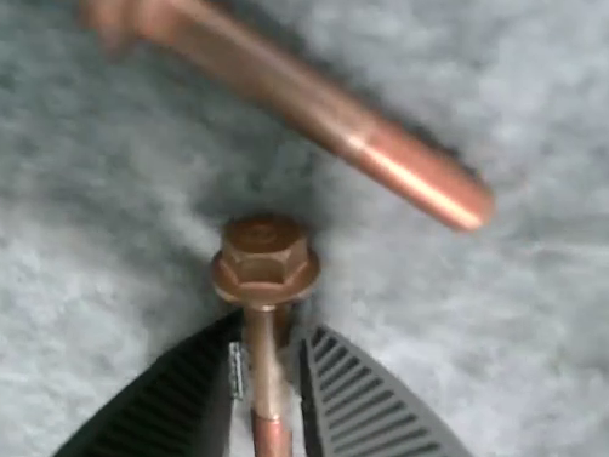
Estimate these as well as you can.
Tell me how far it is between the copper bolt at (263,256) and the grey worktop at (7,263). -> 0.061 metres
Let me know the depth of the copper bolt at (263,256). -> 0.095 metres
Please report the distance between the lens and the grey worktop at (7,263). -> 0.115 metres
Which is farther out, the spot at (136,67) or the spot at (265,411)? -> the spot at (265,411)
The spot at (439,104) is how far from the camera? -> 0.093 metres
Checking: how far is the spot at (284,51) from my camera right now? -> 0.084 metres
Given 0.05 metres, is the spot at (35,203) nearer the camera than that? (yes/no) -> no
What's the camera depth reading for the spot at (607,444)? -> 0.134 metres
